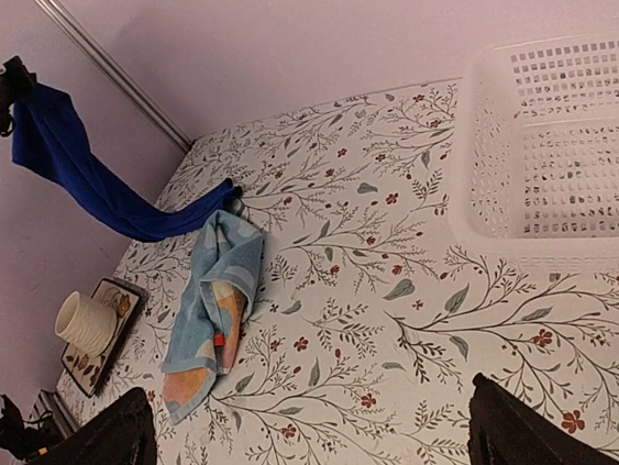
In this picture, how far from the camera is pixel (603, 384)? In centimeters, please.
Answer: Looks like 21.0cm.
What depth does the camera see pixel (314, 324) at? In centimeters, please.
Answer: About 40.0cm from the camera.
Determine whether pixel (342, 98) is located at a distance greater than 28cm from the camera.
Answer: yep
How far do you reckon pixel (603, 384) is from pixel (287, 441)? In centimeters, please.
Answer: 28.8cm or so.
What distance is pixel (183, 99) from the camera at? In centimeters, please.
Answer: 81.2cm or so.
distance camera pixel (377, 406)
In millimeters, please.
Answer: Estimated at 309mm.
